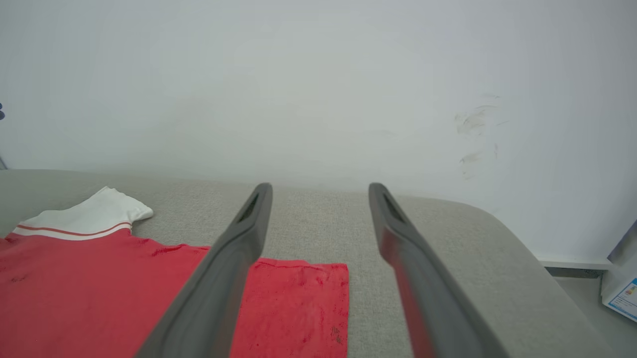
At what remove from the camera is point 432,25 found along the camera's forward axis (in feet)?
1.496

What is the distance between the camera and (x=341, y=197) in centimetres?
43.5

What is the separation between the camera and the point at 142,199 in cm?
39.4

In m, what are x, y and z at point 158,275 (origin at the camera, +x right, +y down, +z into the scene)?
(-0.172, 0.108, 0.259)

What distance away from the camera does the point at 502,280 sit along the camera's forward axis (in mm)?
288

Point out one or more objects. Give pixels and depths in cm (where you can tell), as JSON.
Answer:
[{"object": "pale wall", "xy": [319, 89], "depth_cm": 53.3}, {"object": "white box", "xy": [621, 293]}]

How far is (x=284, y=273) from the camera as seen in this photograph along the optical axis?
0.882 feet

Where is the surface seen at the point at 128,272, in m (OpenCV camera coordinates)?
(-0.207, 0.107, 0.261)

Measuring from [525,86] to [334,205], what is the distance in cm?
47.1

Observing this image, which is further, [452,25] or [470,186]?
[470,186]

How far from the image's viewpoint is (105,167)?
69.3 cm

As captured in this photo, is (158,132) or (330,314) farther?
(158,132)

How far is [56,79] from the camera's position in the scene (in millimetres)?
585

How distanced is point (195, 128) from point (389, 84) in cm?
47.2

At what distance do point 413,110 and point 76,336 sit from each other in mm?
610

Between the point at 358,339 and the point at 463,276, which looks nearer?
the point at 358,339

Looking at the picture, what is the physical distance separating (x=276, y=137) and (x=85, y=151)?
22.58 inches

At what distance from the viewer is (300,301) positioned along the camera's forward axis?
24.3 centimetres
